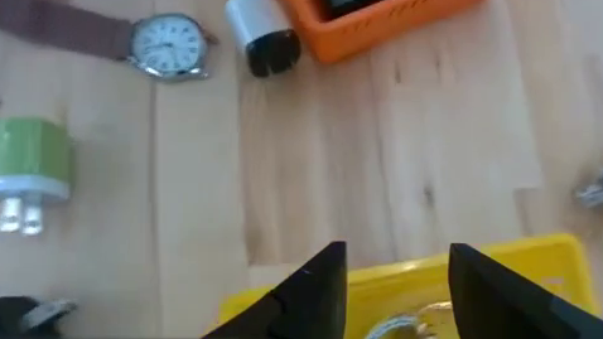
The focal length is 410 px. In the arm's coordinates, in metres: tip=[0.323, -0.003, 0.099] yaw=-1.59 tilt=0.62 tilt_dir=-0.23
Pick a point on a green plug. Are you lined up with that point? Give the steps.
Green plug: at (24, 144)
Going straight down, the gripper lands at: (366, 271)
Gap right in the image: about -0.150 m
Gap up in the image: about 0.055 m
Image right, in the arm's axes = (cos(yaw), sin(yaw)) = (cos(-1.59), sin(-1.59)) = (-0.019, -1.000)
Image up, in the arm's axes = (-sin(yaw), cos(yaw)) = (1.000, -0.019)
Move = gap right * image right + gap up * image up = -0.150 * (-0.019, -1.000) + 0.055 * (1.000, -0.019) = (0.058, 0.149) m
Target = tip + move = (0.323, -0.003) + (0.058, 0.149) = (0.381, 0.146) m
Length of the move = sqrt(0.058^2 + 0.149^2) = 0.160 m
Lined up (within 0.02 m)? 0.160 >= 0.02, so no
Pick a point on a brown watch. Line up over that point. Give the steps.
Brown watch: at (159, 43)
Going straight down, the gripper lands at: (366, 271)
Gap right in the image: about -0.106 m
Gap up in the image: about 0.124 m
Image right, in the arm's axes = (cos(yaw), sin(yaw)) = (cos(-1.59), sin(-1.59)) = (-0.019, -1.000)
Image up, in the arm's axes = (-sin(yaw), cos(yaw)) = (1.000, -0.019)
Move = gap right * image right + gap up * image up = -0.106 * (-0.019, -1.000) + 0.124 * (1.000, -0.019) = (0.126, 0.104) m
Target = tip + move = (0.323, -0.003) + (0.126, 0.104) = (0.449, 0.101) m
Length of the move = sqrt(0.126^2 + 0.104^2) = 0.163 m
Lined up already (within 0.02 m)? 0.163 >= 0.02, so no
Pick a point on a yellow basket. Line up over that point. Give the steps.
Yellow basket: at (549, 252)
Going straight down, the gripper lands at: (366, 271)
Gap right in the image: about 0.083 m
Gap up in the image: about 0.009 m
Image right, in the arm's axes = (cos(yaw), sin(yaw)) = (cos(-1.59), sin(-1.59)) = (-0.019, -1.000)
Image up, in the arm's axes = (-sin(yaw), cos(yaw)) = (1.000, -0.019)
Move = gap right * image right + gap up * image up = 0.083 * (-0.019, -1.000) + 0.009 * (1.000, -0.019) = (0.007, -0.083) m
Target = tip + move = (0.323, -0.003) + (0.007, -0.083) = (0.330, -0.086) m
Length of the move = sqrt(0.007^2 + (-0.083)^2) = 0.083 m
Lined up already (within 0.02 m)? 0.083 >= 0.02, so no
